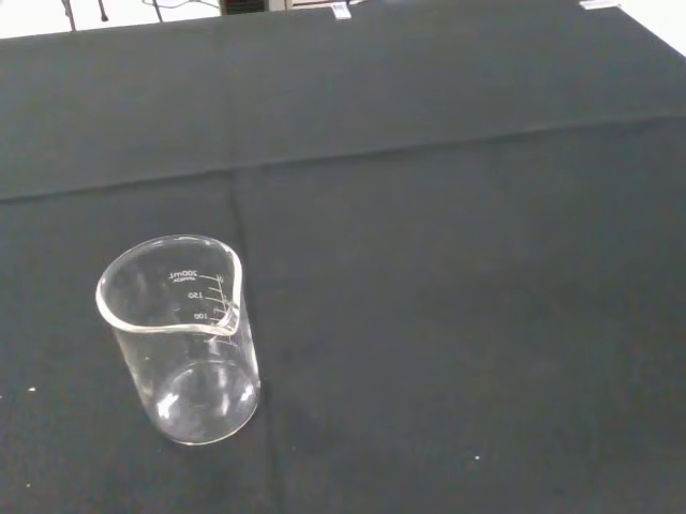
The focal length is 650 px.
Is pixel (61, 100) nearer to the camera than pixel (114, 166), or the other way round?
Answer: Pixel (114, 166).
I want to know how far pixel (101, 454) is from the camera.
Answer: 0.357 m.
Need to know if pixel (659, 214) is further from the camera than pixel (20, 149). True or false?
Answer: False.
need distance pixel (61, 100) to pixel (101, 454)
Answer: 0.411 m.
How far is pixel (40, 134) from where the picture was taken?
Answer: 0.595 m.
